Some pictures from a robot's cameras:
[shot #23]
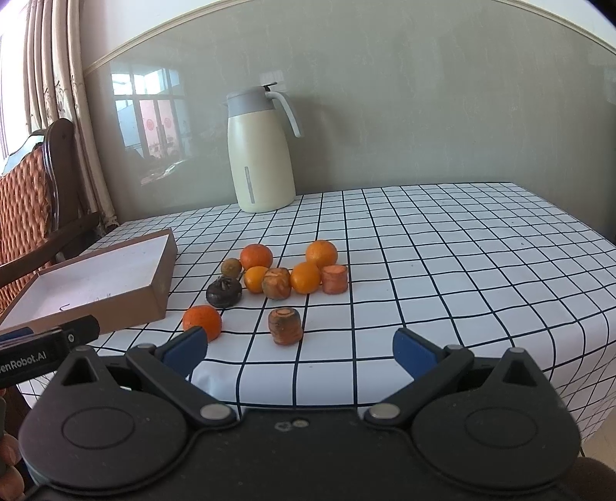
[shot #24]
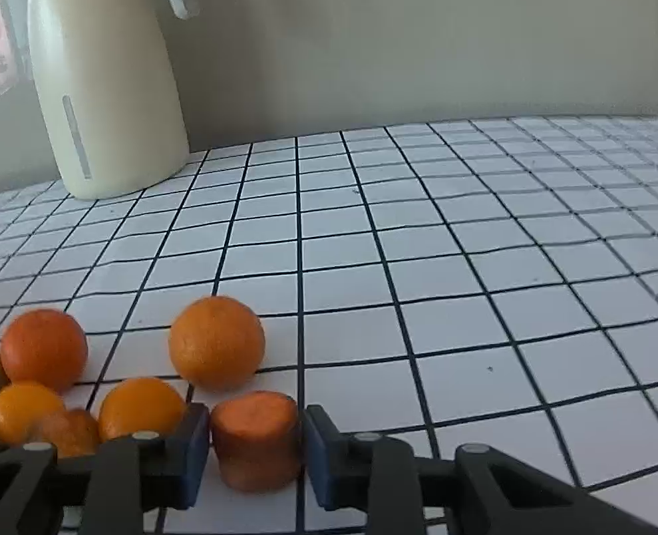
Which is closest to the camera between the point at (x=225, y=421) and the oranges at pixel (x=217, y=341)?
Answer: the point at (x=225, y=421)
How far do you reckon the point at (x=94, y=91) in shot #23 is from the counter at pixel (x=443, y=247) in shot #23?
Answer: around 104.0 centimeters
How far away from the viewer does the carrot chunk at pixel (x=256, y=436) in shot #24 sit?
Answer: around 13.2 centimeters
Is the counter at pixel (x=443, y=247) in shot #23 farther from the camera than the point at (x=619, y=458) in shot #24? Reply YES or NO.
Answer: YES
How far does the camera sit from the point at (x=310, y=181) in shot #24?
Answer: around 40.0 centimeters
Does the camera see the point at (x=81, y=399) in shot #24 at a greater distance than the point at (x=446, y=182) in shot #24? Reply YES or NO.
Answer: NO
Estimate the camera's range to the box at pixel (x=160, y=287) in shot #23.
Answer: around 32.7 centimeters
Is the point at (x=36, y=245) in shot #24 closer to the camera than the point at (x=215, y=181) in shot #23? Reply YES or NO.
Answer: YES
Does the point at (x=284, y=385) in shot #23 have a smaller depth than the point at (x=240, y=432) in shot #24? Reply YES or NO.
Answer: NO
